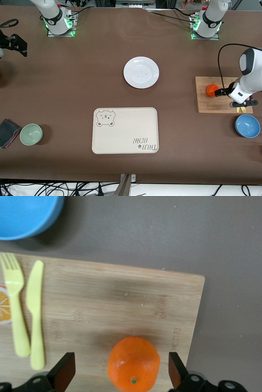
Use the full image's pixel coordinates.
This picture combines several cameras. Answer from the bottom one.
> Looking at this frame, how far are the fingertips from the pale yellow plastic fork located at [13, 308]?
17.7 centimeters
